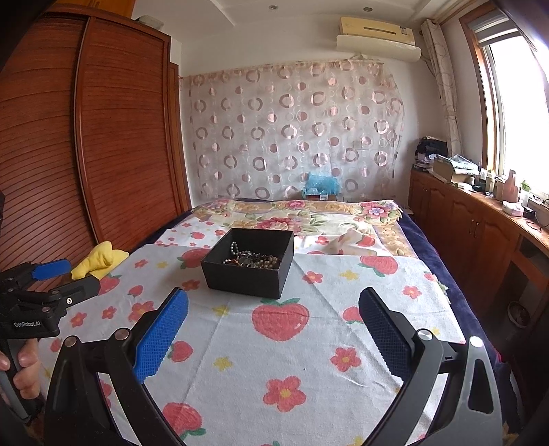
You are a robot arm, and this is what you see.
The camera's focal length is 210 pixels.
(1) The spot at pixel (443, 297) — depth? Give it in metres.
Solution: The depth is 0.254 metres.
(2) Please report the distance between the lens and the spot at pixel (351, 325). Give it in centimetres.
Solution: It's 25.0 centimetres away.
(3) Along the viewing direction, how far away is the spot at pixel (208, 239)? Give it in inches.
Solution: It's about 41.9 inches away.
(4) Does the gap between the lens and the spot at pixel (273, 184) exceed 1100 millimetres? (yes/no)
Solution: yes
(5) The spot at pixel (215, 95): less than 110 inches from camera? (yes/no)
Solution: yes
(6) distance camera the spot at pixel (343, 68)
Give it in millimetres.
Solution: It's about 1526 millimetres away.
